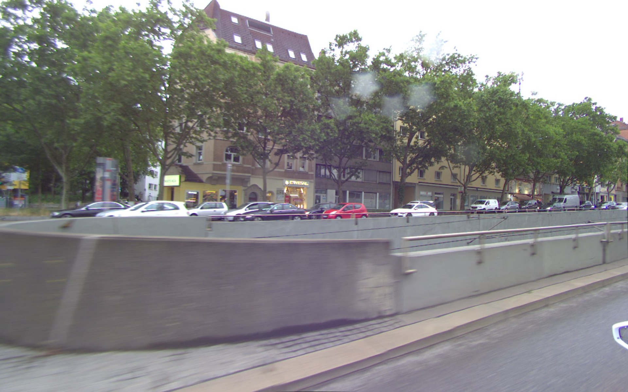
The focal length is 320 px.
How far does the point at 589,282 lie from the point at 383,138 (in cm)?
3308

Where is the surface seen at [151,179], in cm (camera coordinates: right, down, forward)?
(-3533, -384, 6923)

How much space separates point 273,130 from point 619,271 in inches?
1048

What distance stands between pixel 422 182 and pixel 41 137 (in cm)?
4535

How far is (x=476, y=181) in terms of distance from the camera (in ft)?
183

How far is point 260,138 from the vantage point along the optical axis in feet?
98.8

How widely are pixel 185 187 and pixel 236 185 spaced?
528 centimetres

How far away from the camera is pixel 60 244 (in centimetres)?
311

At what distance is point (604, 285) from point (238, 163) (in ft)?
106

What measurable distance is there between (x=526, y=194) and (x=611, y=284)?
66198 millimetres

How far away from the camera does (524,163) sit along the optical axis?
4534cm

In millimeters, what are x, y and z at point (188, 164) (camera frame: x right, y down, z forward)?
(-13926, -3510, 35004)

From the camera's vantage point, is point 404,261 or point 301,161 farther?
point 301,161

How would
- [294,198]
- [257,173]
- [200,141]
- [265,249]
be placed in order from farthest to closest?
[294,198] → [257,173] → [200,141] → [265,249]

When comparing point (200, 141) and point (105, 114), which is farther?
point (200, 141)

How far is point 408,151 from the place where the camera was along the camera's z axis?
139 ft

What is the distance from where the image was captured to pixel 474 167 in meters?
50.1

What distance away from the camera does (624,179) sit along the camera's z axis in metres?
73.6

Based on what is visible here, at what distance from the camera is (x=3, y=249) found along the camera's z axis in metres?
3.31

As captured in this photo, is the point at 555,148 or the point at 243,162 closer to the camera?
the point at 243,162

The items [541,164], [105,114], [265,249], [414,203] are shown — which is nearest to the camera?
[265,249]

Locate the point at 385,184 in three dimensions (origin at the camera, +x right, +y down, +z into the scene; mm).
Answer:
(9940, -1861, 46120)

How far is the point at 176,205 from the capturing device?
18505mm
